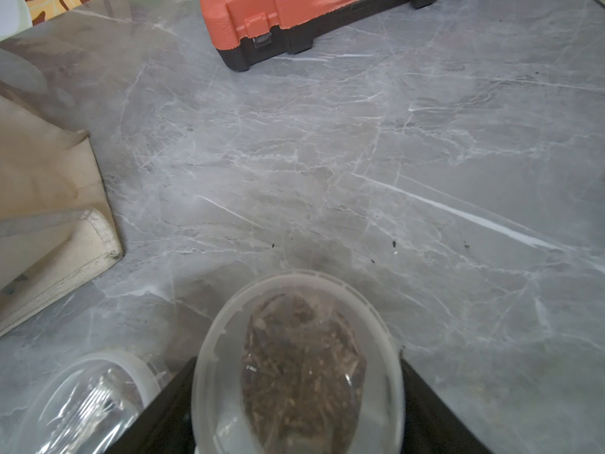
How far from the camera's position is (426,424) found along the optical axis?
0.07 m

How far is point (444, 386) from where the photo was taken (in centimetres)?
14.5

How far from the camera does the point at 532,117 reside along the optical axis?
18.9 cm

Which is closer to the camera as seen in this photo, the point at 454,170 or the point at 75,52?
the point at 454,170

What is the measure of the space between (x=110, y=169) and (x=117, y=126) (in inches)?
1.89

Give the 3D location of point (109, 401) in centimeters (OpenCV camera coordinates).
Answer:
(-8.6, 7.2, 11.0)

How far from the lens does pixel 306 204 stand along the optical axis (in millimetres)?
193

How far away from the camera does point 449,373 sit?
0.480 ft

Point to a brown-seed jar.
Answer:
(299, 333)

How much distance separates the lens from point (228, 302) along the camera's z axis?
178 mm

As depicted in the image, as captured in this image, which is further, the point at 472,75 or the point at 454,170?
the point at 472,75

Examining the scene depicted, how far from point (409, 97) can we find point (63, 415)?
281mm

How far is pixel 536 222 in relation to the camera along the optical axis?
166mm

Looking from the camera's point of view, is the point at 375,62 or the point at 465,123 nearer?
the point at 465,123

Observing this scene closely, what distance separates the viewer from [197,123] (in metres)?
0.24

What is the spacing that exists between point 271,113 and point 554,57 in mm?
225

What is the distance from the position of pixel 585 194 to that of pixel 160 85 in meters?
0.36

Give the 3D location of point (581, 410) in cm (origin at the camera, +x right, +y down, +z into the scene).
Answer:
(14.0, 8.6, 13.3)
